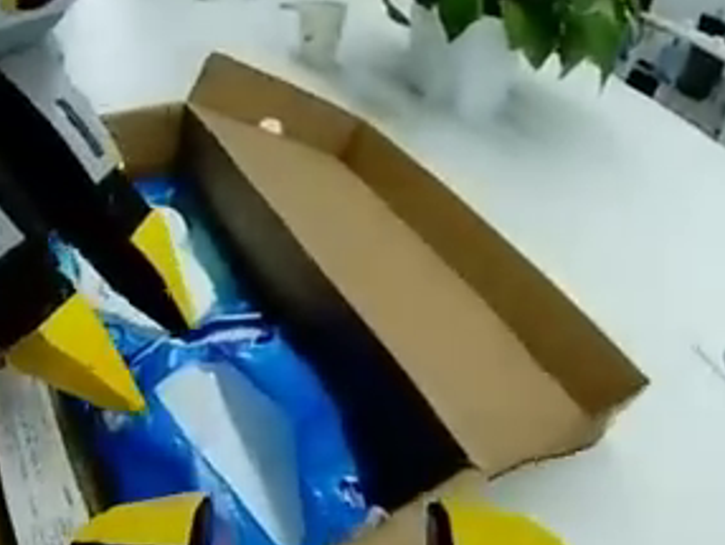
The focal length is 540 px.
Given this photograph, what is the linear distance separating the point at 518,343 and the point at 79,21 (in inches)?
33.51

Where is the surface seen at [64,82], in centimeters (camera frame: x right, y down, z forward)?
(-10.5, -6.8, 16.1)

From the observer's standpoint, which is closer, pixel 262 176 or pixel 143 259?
pixel 143 259

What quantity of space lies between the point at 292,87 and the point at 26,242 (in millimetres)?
274

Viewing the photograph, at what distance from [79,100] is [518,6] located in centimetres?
46.0

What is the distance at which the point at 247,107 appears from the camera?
0.36 meters

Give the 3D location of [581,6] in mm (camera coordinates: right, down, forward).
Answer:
(237, -276, 483)

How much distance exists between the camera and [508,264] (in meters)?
0.33

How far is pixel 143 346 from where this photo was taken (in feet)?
0.73

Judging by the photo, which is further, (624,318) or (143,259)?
(624,318)

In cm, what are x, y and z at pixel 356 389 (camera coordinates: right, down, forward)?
(-0.2, 4.6, 20.8)

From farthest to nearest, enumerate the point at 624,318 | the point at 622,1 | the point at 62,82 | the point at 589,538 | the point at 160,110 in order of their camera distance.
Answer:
the point at 622,1, the point at 624,318, the point at 160,110, the point at 589,538, the point at 62,82

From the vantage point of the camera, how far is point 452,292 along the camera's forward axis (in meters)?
0.31

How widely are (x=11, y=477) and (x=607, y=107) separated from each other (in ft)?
2.96

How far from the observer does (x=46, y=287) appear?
0.14 meters

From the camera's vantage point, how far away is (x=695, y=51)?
361.3 centimetres

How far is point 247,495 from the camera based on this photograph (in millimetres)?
169

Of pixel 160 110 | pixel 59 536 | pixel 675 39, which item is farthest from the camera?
pixel 675 39

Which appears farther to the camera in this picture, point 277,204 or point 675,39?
point 675,39

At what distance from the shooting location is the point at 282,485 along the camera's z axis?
0.18 m

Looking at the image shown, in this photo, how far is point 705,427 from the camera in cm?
30.3

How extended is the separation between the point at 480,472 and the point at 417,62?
574 millimetres

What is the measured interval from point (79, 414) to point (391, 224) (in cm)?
23.2
